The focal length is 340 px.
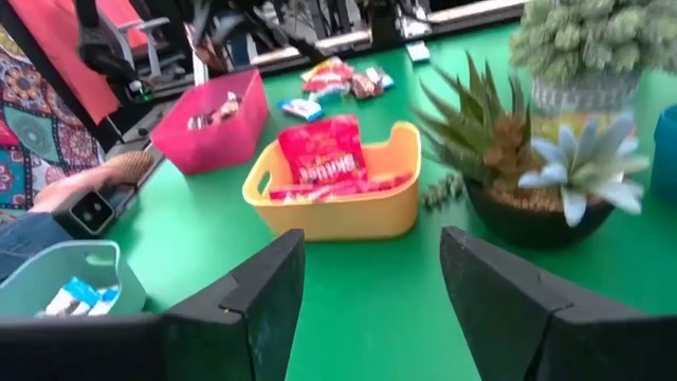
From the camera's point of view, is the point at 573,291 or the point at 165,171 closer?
the point at 573,291

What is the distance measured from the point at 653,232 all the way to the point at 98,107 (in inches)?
137.51

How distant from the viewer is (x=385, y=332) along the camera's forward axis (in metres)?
0.23

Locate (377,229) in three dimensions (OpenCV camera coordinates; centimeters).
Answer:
(3.3, 3.2, 28.5)

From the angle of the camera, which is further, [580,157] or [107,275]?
[107,275]

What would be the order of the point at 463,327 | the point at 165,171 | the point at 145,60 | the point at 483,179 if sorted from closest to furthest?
the point at 463,327
the point at 483,179
the point at 165,171
the point at 145,60

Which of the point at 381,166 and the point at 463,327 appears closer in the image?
the point at 463,327

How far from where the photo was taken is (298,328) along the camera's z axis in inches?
9.99

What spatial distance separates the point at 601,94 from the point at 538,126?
0.14m

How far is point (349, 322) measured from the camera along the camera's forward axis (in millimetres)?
248

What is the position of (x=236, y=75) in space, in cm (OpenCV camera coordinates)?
(-16.6, -19.0, 56.8)

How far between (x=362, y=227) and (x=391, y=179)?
0.244 ft

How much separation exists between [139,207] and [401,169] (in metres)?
0.34

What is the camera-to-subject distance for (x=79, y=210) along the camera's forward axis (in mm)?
391

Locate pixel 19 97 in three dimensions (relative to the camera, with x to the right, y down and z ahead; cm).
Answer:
(-201.0, -58.5, 216.2)

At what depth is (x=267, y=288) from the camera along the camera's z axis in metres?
0.07

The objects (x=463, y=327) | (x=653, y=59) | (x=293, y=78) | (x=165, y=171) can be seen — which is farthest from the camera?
(x=293, y=78)

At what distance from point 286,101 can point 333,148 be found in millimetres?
272

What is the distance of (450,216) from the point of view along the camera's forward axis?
30.0 centimetres

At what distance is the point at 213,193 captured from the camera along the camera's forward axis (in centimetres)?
43.2

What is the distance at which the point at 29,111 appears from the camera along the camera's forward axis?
220.0cm

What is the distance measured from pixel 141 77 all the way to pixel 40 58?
237.3 centimetres

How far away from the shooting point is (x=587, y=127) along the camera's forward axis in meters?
0.18
